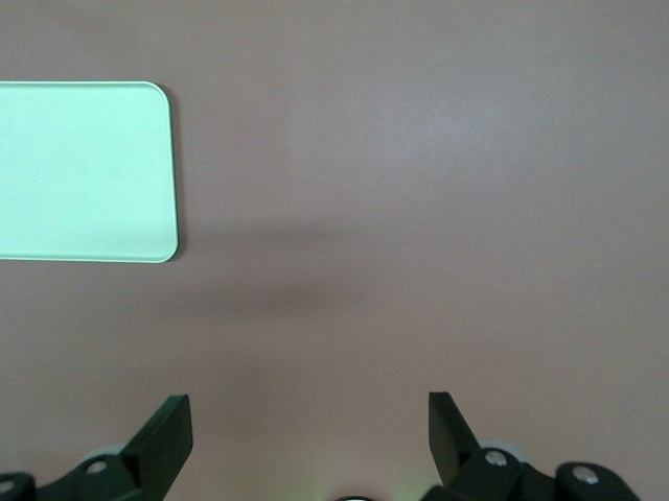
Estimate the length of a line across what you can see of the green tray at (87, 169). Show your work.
True size: about 26.7 cm
Edge pixels: (88, 82), (88, 260)
Apparent size = 260 - 82 = 178 px
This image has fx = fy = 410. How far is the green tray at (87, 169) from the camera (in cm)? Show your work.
Depth = focal length * true size / apparent size = 410 * 26.7 / 178 = 61.5 cm
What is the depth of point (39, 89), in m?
0.589
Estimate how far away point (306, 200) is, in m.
0.600
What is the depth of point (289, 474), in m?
0.698
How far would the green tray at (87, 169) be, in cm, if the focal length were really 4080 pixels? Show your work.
Depth = focal length * true size / apparent size = 4080 * 26.7 / 178 = 612.0 cm
